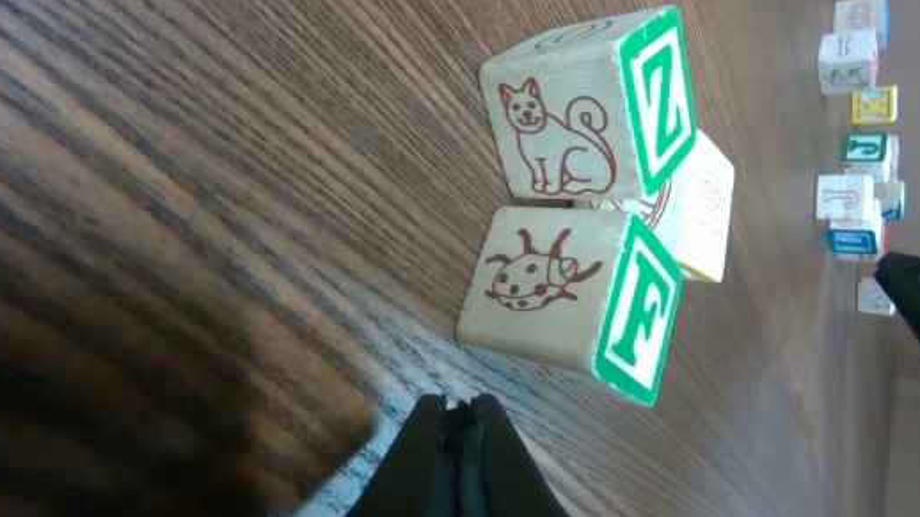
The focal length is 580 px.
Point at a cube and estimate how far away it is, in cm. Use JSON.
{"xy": [588, 87], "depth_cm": 10.0}
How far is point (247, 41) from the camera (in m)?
0.079
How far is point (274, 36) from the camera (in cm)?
8.2
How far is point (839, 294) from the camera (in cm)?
48.3
